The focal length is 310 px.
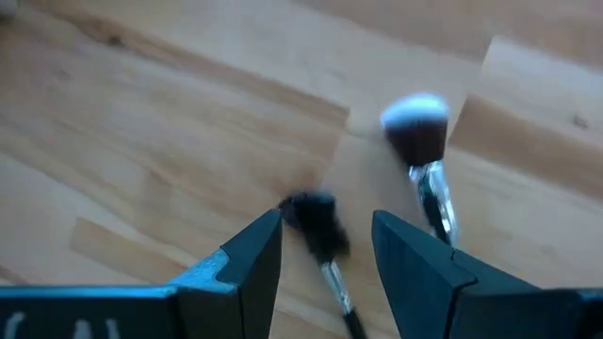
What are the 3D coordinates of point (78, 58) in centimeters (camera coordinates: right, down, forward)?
(-9.8, -5.0, 13.1)

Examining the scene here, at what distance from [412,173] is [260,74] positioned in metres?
0.07

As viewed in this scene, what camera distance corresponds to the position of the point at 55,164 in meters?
0.14

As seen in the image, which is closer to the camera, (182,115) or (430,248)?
(430,248)

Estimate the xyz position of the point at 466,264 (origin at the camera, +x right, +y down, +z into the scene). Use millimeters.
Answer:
(36, 20, 68)

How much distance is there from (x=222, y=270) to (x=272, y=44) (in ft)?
0.30

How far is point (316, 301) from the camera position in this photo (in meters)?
0.13

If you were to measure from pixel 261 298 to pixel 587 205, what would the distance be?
4.79 inches

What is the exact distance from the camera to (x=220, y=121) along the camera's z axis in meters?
0.13

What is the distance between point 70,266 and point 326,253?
0.402 ft

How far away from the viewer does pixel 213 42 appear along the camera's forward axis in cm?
12.3

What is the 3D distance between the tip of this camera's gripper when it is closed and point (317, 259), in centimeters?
2.2

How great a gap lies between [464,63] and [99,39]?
149 mm

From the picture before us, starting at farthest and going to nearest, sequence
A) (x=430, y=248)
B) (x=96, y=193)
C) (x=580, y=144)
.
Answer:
(x=96, y=193) > (x=580, y=144) > (x=430, y=248)

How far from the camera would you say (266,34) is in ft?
0.39

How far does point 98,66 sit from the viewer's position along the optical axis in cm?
13.1

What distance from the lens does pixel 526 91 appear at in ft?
0.36

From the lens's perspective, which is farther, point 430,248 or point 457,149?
point 457,149

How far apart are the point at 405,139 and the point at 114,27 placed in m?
0.13

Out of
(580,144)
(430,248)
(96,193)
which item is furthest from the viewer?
(96,193)

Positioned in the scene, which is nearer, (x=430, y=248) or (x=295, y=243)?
(x=430, y=248)

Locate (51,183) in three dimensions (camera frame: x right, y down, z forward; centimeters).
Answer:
(-11.7, 0.5, 14.0)

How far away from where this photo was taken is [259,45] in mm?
121

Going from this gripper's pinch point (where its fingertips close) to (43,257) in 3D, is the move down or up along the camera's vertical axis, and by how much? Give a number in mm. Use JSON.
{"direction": "down", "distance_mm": 22}

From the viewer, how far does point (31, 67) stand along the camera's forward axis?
135mm

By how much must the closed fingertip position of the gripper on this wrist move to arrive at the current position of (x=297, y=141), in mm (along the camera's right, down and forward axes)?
(-13, -32, 13)

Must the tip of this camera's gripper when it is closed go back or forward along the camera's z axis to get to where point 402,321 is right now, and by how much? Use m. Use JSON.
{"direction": "back", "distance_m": 0.027}
